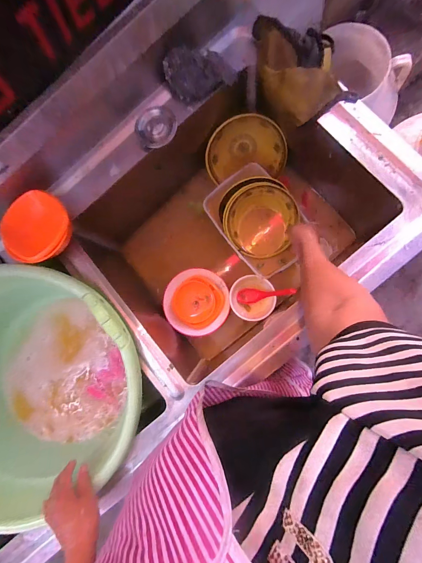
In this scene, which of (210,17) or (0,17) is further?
(210,17)

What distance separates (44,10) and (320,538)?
1.977 feet

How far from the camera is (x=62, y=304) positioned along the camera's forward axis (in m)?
0.662

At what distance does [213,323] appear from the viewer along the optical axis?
68.0 centimetres

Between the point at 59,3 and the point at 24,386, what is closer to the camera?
the point at 59,3

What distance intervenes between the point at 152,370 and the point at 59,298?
0.337 meters

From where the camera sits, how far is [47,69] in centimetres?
41.7

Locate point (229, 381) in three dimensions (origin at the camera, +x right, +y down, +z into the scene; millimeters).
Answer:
(34, 178, 474)

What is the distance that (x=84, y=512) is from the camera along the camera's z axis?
0.417 metres

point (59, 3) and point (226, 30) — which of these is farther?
point (226, 30)

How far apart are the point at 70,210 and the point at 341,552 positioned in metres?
0.592

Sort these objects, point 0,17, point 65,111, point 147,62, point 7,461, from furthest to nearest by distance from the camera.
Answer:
point 7,461 → point 147,62 → point 65,111 → point 0,17

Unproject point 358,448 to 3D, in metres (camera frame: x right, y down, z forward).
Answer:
(0.075, 0.085, 0.136)

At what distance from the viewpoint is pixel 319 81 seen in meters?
0.468

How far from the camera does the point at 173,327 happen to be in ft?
2.217

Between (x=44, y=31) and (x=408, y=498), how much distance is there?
604 mm

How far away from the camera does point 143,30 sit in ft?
1.479

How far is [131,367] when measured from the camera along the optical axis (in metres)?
0.479

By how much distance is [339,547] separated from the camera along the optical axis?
11.8 centimetres

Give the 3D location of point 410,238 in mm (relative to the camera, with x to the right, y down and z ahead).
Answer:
(340, -73, 456)

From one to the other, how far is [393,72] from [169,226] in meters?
0.795

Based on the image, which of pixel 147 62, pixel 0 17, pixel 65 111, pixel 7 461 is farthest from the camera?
pixel 7 461

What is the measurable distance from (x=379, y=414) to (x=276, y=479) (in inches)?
2.67
